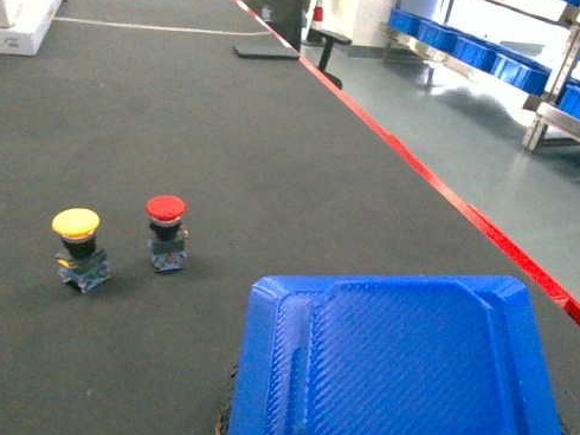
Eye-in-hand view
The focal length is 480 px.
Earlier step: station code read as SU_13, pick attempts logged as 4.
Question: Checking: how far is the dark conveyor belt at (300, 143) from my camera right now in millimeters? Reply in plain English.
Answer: That's 876 mm.

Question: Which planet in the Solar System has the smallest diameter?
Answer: Mercury

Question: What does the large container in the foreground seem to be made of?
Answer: Plastic

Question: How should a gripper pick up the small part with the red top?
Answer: Grip it gently around its sides and lift it straight up without pressing on the top.

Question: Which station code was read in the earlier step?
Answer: The station code was SU_13.

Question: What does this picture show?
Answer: Two small button-like parts, one with a yellow top and one with a red top, stand on a dark surface behind a blue bin, with more blue bins in the background.

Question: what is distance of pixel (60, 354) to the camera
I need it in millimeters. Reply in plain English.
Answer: Roughly 425 mm from the viewpoint.

